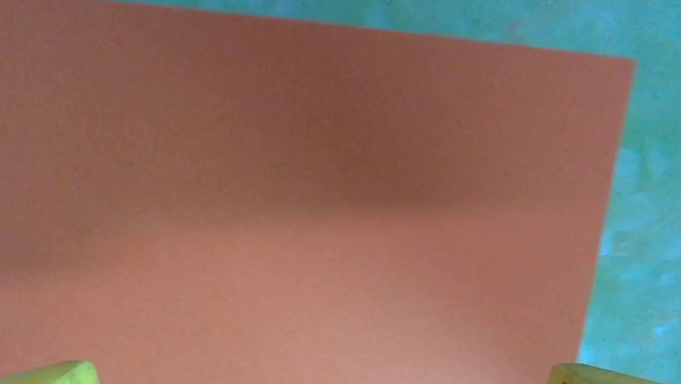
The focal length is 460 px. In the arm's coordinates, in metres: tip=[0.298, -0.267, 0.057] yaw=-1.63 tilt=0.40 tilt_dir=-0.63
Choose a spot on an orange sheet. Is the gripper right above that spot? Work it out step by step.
Orange sheet: pixel (309, 237)
Going straight down, the gripper lands at: (290, 290)
Error right in the picture ≈ 0.006 m
Error up in the picture ≈ 0.016 m
Picture right, in the arm's axes = (cos(yaw), sin(yaw)) = (cos(-1.63), sin(-1.63)) = (-0.059, -0.998)
Picture up, in the arm's axes = (-sin(yaw), cos(yaw)) = (0.998, -0.059)
Move = error right × picture right + error up × picture up = 0.006 × (-0.059, -0.998) + 0.016 × (0.998, -0.059) = (0.016, -0.007) m
Goal = tip + move = (0.298, -0.267) + (0.016, -0.007) = (0.314, -0.274) m
Length of the move = √(0.016² + (-0.007)²) = 0.017 m
Lined up (within 0.02 m)? 0.017 < 0.02, so yes
